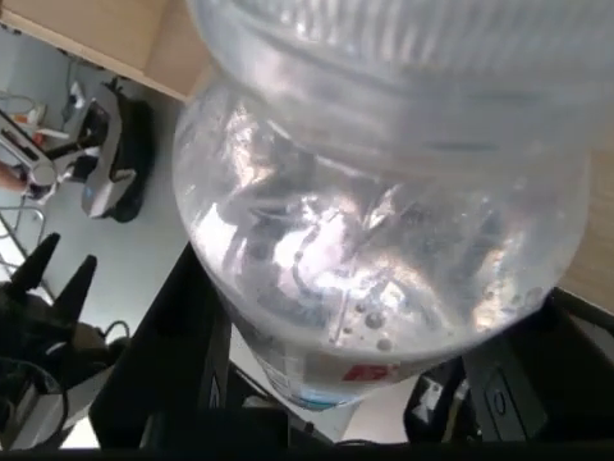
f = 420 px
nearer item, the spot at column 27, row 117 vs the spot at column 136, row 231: The spot at column 136, row 231.
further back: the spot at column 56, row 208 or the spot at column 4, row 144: The spot at column 56, row 208.
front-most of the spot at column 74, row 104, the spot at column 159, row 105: The spot at column 159, row 105.
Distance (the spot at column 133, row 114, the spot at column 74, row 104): 0.99 m.
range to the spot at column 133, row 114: 2.07 m.
